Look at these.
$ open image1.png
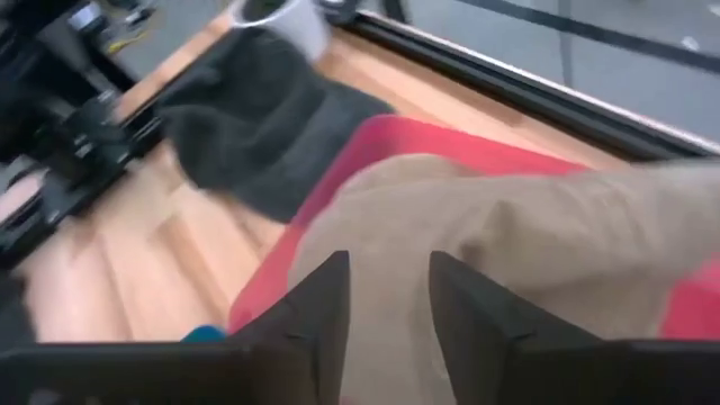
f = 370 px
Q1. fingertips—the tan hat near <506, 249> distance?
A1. Approximately 3.5 inches.

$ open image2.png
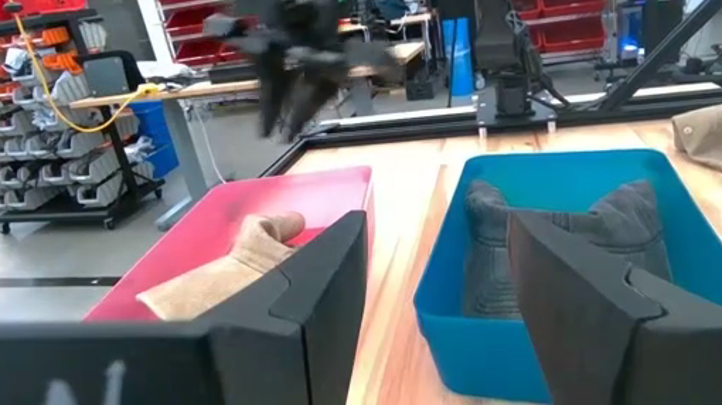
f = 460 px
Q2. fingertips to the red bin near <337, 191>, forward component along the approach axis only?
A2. Around 14.6 inches forward.

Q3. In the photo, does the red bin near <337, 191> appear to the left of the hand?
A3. yes

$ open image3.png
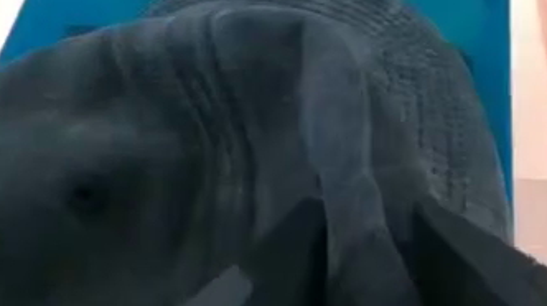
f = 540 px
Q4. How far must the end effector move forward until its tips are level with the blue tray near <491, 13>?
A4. Approximately 4.8 inches.

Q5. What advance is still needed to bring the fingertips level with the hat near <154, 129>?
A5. 0.8 inches in the pointing direction.

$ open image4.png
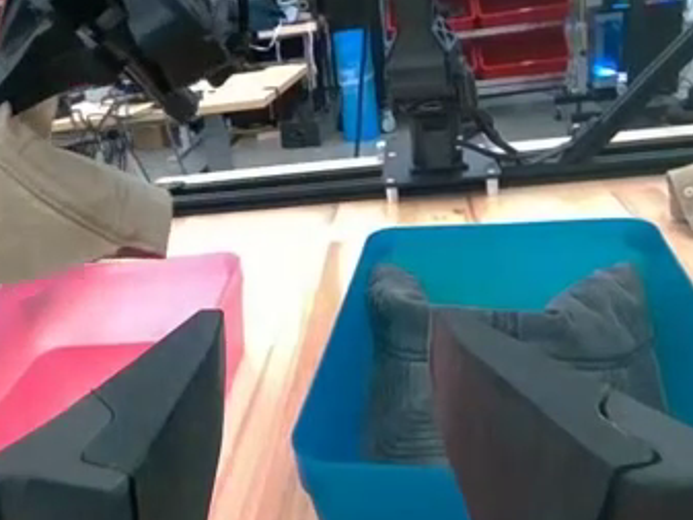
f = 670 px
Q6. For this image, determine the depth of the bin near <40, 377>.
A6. Around 19.9 inches.

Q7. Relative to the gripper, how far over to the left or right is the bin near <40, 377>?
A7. 7.4 inches to the left, more or less.

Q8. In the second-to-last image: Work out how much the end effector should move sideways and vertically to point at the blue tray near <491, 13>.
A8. 2.3 inches to the right and 1.1 inches up, then it's aligned.

